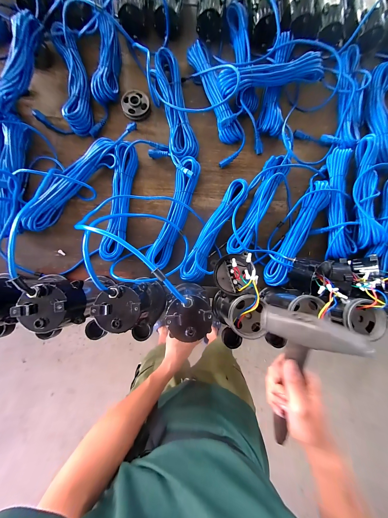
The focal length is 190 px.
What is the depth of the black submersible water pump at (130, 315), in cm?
42.4
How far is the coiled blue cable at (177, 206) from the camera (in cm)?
55.9
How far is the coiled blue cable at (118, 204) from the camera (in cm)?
55.5
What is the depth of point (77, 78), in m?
0.560
